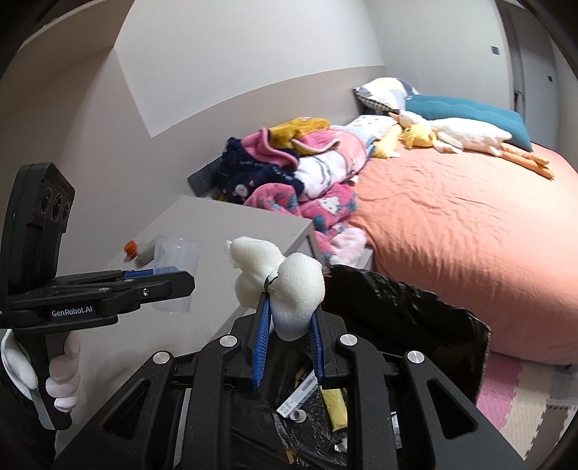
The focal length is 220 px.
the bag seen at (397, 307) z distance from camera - 32.3 cm.
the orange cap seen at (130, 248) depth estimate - 44.3 cm.
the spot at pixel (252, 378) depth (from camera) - 6.4 cm.
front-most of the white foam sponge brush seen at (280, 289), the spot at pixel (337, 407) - The white foam sponge brush seen at (280, 289).
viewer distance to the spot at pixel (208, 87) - 58.4 cm.
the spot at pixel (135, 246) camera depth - 45.3 cm.
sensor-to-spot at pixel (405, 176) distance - 86.0 cm.
